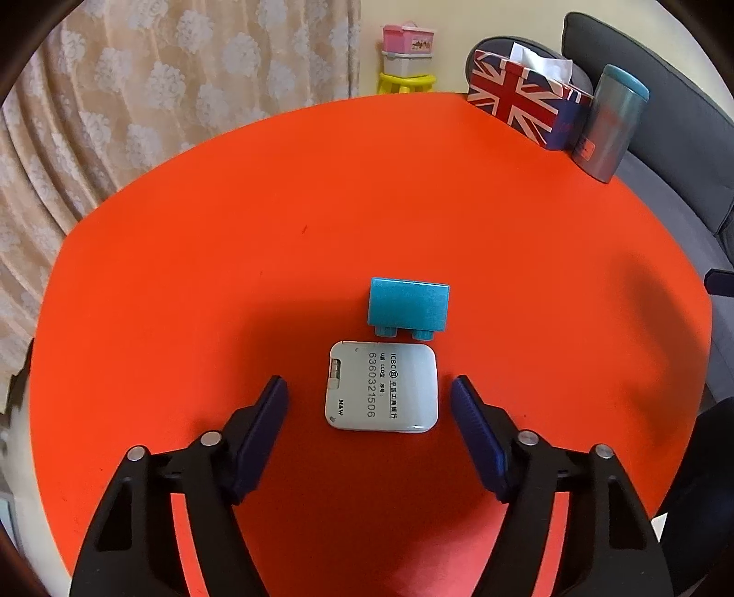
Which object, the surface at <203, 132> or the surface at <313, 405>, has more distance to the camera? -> surface at <203, 132>
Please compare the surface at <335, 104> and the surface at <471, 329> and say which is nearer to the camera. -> surface at <471, 329>
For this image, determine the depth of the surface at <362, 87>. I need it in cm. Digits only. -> 107.5
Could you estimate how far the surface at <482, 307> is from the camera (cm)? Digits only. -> 14.5
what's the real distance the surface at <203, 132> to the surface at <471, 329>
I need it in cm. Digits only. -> 105.0
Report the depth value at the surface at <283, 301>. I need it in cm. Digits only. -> 14.6
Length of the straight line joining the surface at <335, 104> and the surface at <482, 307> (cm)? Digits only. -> 33.4
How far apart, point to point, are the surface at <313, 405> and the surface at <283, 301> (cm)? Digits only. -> 5.8
